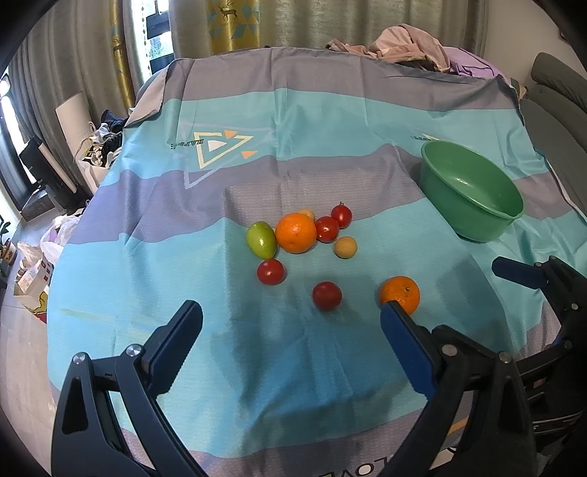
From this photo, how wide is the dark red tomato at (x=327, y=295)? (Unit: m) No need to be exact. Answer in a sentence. The estimated width of the dark red tomato at (x=327, y=295) is 0.03m.
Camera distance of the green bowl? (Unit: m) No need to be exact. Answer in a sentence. Seen from the camera, the green bowl lies at a depth of 0.23m.
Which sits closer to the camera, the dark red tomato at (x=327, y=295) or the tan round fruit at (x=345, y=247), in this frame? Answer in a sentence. Between the dark red tomato at (x=327, y=295) and the tan round fruit at (x=345, y=247), the one closer to the camera is the dark red tomato.
